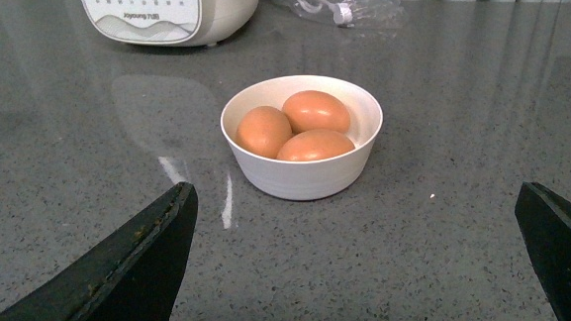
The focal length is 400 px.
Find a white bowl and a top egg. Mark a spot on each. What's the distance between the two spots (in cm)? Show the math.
White bowl: pixel (289, 179), depth ≈ 25.6 cm
Top egg: pixel (309, 109), depth ≈ 31.0 cm
Gap across the image ≈ 4.6 cm
Depth gap = 31.0 − 25.6 = 5.4 cm
Straight-line distance = √(gap across the image² + depth gap²) = √(4.6² + 5.4²) = 7.1 cm
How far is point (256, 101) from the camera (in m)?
0.323
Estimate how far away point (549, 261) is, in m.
0.088
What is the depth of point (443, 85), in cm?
42.9
